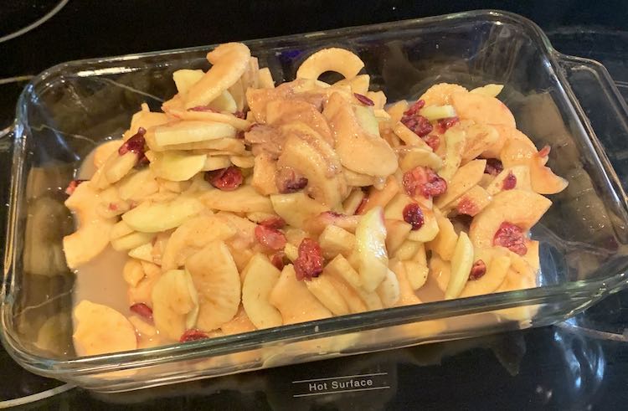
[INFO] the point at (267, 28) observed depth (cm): 62.6
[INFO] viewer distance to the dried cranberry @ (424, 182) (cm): 48.5
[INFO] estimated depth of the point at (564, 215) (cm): 51.2
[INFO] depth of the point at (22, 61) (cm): 61.7
